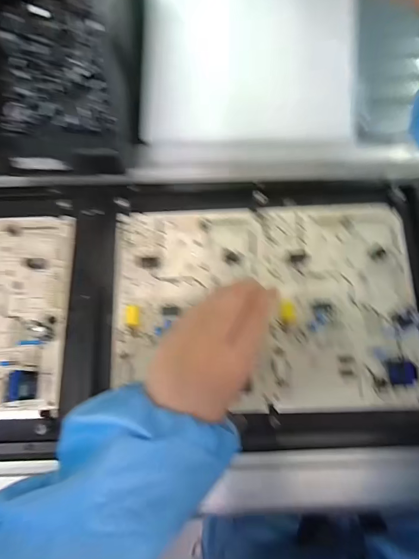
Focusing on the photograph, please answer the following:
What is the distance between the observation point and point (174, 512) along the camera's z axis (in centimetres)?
21.5

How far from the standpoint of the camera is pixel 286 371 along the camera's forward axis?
304 mm

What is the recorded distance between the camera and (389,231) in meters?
0.343

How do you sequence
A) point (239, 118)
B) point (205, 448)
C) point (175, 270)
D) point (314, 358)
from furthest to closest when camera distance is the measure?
point (239, 118) > point (175, 270) > point (314, 358) > point (205, 448)

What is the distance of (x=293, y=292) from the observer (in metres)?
0.330

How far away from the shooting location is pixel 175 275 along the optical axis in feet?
1.113

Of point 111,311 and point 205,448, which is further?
point 111,311

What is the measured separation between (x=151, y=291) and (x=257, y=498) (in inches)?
12.06

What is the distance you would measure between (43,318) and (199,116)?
260 millimetres

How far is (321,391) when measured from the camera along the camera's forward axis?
29.7 centimetres

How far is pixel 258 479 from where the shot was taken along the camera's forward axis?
0.418 meters

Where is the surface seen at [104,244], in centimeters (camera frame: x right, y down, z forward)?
(-10.7, -3.3, 35.6)

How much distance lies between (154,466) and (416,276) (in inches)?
11.58

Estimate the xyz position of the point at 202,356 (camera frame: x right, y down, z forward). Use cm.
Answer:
(-0.3, 4.8, 20.0)

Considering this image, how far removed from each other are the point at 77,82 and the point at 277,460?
506 millimetres

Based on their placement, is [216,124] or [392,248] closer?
[392,248]

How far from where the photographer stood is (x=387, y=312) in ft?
1.032

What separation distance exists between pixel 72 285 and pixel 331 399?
0.898ft

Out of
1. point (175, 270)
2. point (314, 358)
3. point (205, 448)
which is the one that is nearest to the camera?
point (205, 448)

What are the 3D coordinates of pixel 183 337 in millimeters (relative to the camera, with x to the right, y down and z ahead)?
(-15, 37, 204)

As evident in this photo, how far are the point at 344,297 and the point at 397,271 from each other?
59 millimetres

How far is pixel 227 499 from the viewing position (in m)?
0.413
